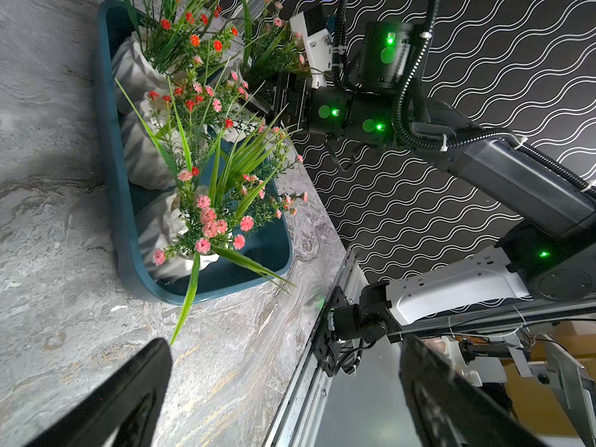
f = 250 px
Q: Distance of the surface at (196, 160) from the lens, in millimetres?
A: ~227 mm.
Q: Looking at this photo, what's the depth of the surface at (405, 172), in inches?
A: ~26.6 in.
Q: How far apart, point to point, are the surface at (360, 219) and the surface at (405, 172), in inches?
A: ~7.1 in.
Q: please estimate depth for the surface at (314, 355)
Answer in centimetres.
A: ~49.2 cm.
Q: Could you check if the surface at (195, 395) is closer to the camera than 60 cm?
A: Yep.
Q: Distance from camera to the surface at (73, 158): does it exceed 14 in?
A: Nope.
